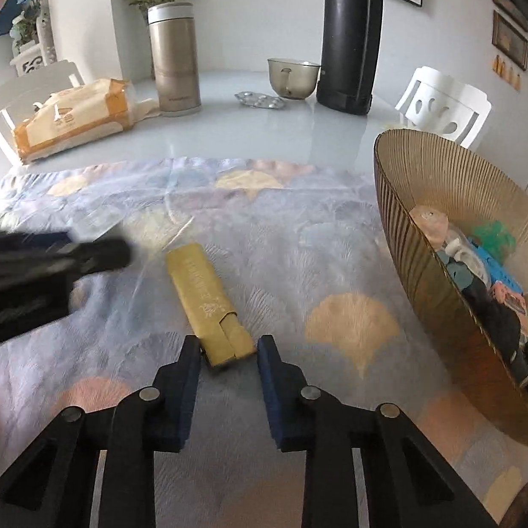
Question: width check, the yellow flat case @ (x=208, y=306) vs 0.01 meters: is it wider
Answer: Yes.

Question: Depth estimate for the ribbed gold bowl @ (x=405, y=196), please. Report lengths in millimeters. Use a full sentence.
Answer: The ribbed gold bowl @ (x=405, y=196) lies at roughly 160 millimeters from the camera.

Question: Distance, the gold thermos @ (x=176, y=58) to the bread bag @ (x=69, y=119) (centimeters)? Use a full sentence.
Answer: The direct distance between the gold thermos @ (x=176, y=58) and the bread bag @ (x=69, y=119) works out to 17.7 centimeters.

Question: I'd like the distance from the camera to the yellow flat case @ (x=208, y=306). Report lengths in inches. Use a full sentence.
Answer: Measured from the camera, the yellow flat case @ (x=208, y=306) is 5.2 inches away.

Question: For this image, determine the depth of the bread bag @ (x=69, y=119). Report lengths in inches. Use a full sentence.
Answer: The estimated depth of the bread bag @ (x=69, y=119) from the camera is 10.8 inches.

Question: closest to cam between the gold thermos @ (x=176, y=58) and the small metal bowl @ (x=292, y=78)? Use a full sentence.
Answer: Looking at the gold thermos @ (x=176, y=58) and the small metal bowl @ (x=292, y=78), the camera sits closer to the gold thermos.

